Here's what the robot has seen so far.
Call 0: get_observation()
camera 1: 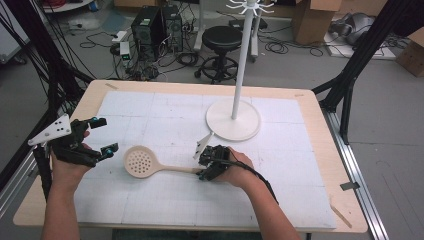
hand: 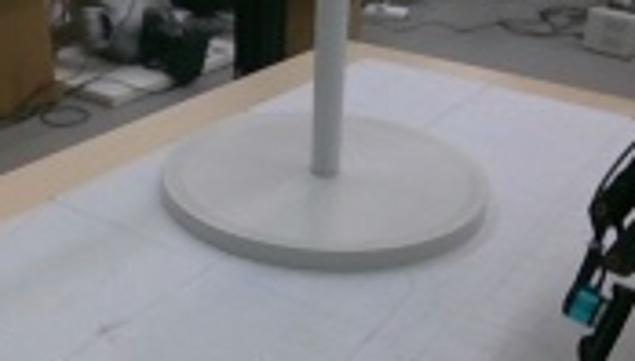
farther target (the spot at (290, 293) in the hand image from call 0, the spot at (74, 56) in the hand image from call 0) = spot at (74, 56) in the hand image from call 0
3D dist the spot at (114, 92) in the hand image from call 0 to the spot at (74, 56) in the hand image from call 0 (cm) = 38.1
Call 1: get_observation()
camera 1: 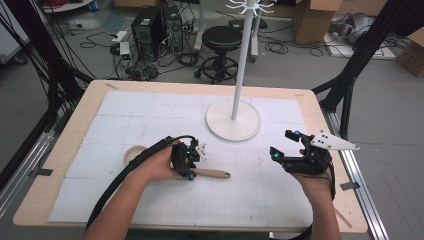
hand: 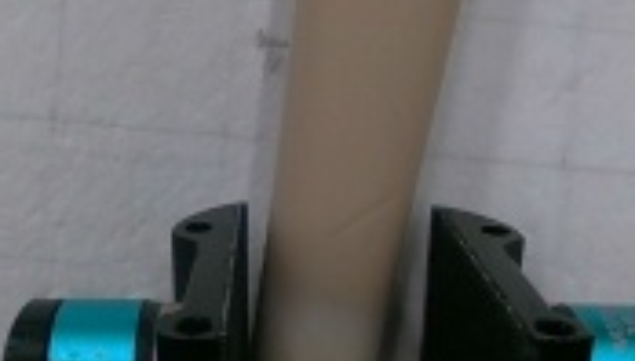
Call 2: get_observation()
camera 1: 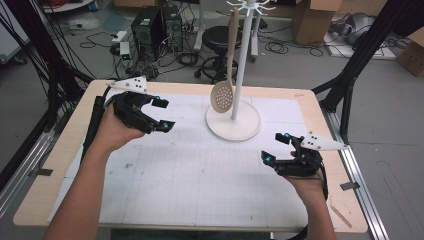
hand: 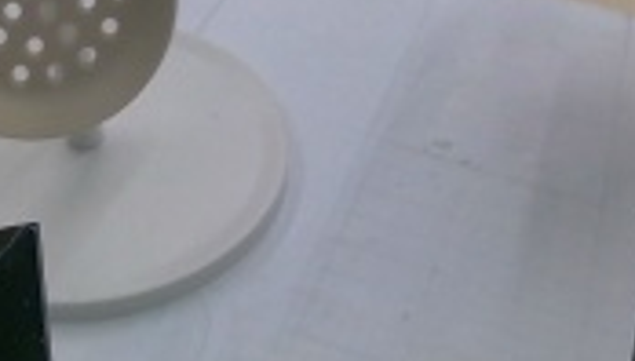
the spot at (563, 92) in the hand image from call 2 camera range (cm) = 48.8
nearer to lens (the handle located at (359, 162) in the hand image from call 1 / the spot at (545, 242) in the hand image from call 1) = handle located at (359, 162) in the hand image from call 1
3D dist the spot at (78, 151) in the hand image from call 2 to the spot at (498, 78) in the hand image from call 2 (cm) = 25.2
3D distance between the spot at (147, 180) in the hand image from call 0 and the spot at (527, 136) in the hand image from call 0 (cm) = 29.4
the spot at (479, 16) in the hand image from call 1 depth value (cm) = 11.3
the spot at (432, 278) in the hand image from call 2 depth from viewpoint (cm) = 37.4
